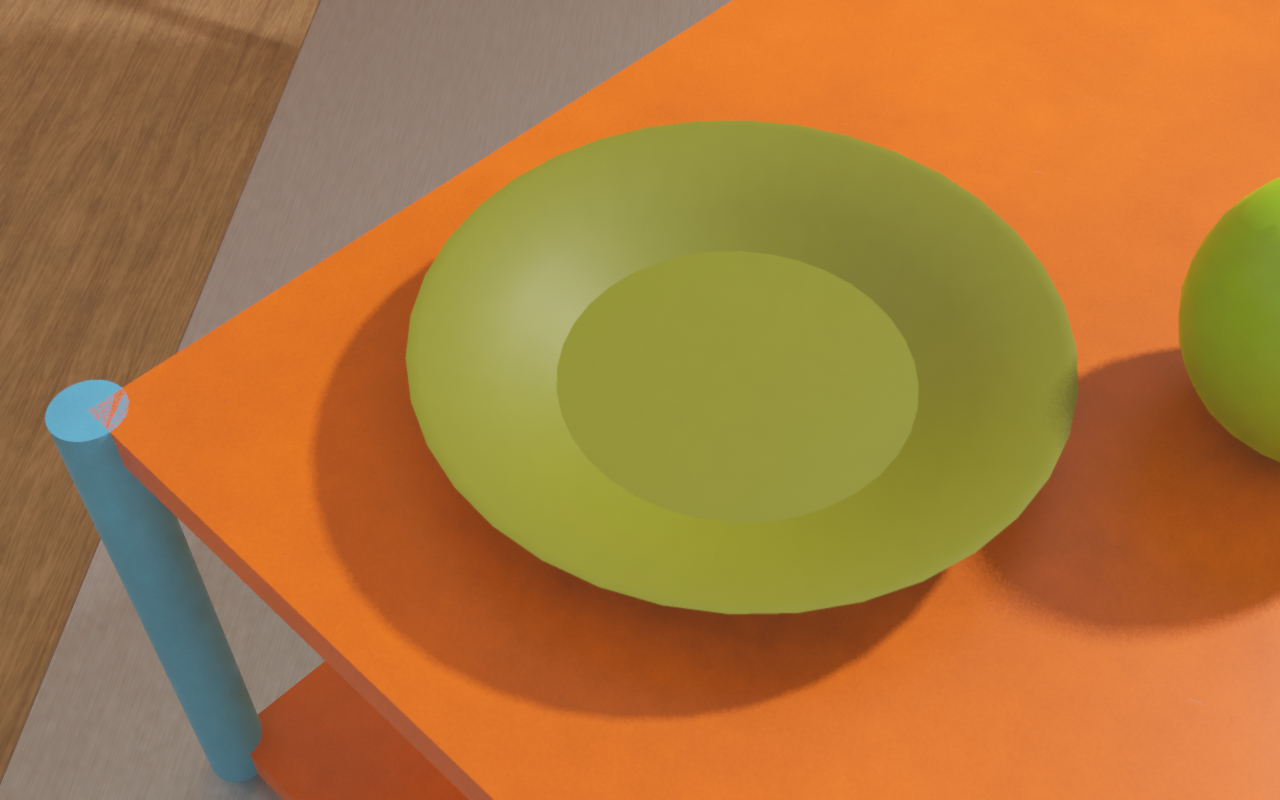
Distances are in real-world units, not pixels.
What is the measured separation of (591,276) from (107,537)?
0.143 meters

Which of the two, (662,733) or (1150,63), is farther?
(1150,63)

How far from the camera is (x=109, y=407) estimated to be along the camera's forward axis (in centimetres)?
36.2

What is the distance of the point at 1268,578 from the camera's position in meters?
0.328

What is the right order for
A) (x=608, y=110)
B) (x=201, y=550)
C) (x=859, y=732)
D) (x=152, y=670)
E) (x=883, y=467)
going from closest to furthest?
1. (x=859, y=732)
2. (x=883, y=467)
3. (x=608, y=110)
4. (x=152, y=670)
5. (x=201, y=550)

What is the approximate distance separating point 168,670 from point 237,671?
2.5 centimetres

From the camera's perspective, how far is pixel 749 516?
1.098 ft

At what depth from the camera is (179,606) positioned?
0.413 metres

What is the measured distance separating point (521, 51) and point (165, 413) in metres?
0.432

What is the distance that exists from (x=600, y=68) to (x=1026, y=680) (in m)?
0.494

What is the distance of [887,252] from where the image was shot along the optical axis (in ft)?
1.254

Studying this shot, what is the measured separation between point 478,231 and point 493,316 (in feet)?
0.081

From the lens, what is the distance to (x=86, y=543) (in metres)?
1.562

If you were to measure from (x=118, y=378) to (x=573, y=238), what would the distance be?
1452 millimetres

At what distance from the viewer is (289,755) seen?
48.1cm

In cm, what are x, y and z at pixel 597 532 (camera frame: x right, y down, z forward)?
(-0.9, 2.9, 32.0)

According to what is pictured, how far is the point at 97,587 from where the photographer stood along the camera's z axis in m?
0.540

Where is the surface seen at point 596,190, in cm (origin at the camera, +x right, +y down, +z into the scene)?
(-1.1, -5.5, 39.0)

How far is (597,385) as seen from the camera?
360mm

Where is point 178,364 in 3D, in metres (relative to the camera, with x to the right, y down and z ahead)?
(-0.115, -0.009, 0.371)

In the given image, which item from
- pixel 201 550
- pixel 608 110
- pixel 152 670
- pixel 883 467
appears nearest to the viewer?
pixel 883 467

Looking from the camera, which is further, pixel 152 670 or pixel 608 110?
pixel 152 670

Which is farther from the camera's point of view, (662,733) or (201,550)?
(201,550)
